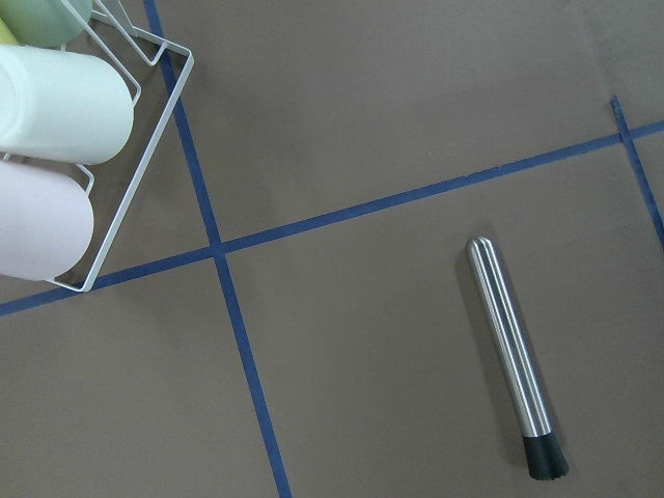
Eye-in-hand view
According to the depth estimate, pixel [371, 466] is 409 millimeters from the camera.
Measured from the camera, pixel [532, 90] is 462 millimeters away.
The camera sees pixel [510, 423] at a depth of 424 millimeters.
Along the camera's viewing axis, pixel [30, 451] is 385 millimeters out.
